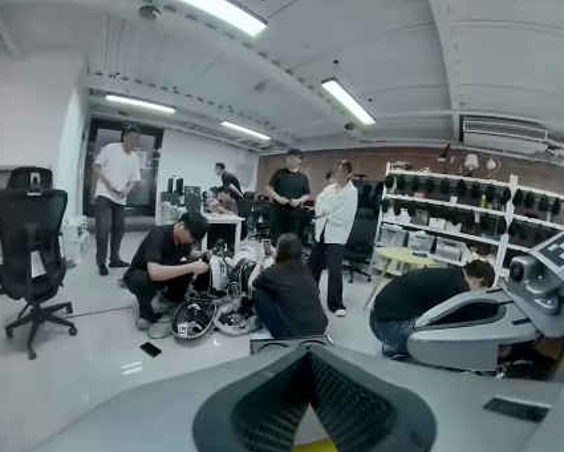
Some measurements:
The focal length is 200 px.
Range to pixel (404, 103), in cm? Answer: 257.2
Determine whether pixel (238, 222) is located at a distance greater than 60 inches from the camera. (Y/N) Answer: Y
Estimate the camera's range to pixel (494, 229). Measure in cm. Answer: 200.4
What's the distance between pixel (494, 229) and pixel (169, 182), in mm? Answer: 6683
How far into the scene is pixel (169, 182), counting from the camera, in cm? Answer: 480.1
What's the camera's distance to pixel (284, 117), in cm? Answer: 421.7
